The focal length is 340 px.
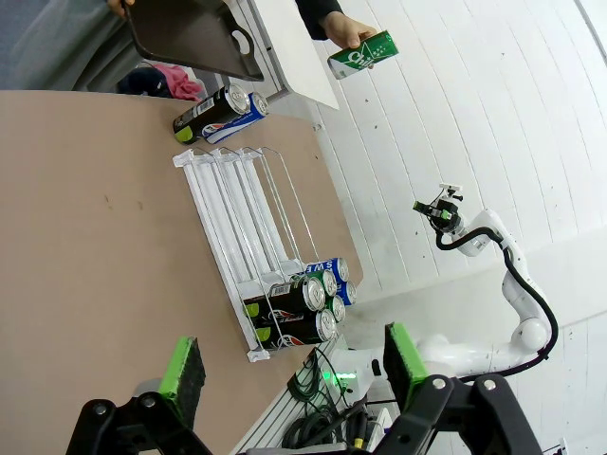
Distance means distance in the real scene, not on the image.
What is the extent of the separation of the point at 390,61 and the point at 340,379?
186.0cm

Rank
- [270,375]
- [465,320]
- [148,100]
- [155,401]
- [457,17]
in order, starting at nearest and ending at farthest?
[155,401], [148,100], [270,375], [457,17], [465,320]

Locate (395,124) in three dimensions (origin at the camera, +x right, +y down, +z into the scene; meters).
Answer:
(0.591, -0.667, 2.034)

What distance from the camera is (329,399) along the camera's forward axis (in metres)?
1.03

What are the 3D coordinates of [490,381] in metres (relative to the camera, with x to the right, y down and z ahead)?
(0.063, 0.050, 0.095)

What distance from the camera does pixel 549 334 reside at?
32.75 inches

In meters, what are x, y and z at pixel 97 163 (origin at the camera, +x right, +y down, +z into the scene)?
(-0.277, -0.092, 0.404)

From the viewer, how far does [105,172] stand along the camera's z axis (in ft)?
1.36

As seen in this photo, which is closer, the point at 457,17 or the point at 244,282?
the point at 244,282

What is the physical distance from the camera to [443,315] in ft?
6.90

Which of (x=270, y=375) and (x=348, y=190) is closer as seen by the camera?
(x=270, y=375)

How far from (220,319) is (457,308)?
1932 mm

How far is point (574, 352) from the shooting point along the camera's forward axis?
1754mm

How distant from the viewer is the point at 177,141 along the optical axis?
55.8 centimetres

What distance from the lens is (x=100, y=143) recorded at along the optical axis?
41.5 centimetres

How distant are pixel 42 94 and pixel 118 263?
0.26 meters

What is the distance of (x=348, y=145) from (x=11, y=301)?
2.10 metres

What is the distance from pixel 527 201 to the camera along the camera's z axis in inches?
69.22

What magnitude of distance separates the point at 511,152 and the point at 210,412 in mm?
2052

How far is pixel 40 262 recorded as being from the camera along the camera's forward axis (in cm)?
30.7

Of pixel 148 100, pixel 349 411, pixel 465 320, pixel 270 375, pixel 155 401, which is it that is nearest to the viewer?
pixel 155 401

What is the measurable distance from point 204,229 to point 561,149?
6.805 feet

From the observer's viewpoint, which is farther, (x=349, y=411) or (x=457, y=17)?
(x=457, y=17)
